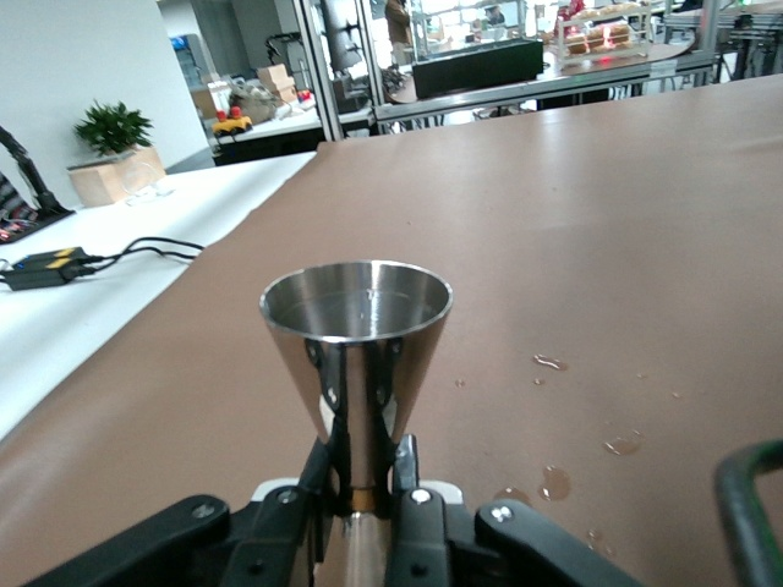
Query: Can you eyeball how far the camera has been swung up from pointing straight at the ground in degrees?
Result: 62
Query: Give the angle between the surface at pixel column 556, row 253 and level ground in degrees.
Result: 0
